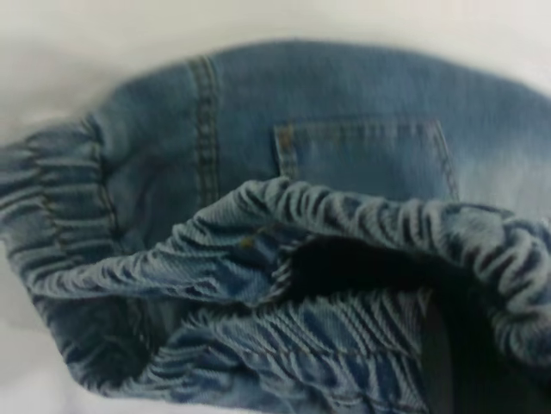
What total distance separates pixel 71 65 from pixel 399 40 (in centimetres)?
18.4

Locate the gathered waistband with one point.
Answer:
(362, 223)

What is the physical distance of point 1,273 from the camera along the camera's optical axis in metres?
0.215

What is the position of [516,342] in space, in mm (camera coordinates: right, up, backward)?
(46, -25, -104)

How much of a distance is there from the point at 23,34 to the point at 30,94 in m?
0.023

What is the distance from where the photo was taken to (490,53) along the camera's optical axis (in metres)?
0.352

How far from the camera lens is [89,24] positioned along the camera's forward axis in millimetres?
223

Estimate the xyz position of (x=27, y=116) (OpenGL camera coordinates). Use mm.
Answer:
(-102, 39, -215)

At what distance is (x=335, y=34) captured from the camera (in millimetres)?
288

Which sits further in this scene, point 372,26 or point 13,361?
point 372,26

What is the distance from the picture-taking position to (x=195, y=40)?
248 mm

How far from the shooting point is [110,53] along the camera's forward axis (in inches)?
9.02

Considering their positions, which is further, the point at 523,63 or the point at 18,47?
the point at 523,63

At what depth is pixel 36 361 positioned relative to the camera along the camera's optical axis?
0.227 meters

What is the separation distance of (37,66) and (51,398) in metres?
0.140

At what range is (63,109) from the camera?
0.222 m

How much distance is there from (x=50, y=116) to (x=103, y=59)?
1.31 inches

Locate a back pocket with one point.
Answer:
(362, 159)
